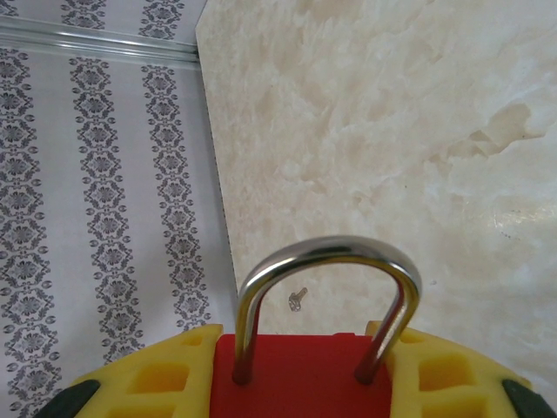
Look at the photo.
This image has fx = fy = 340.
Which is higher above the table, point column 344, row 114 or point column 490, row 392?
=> Point column 490, row 392.
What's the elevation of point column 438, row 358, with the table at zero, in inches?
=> 7.4 inches.
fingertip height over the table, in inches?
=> 8.0 inches.
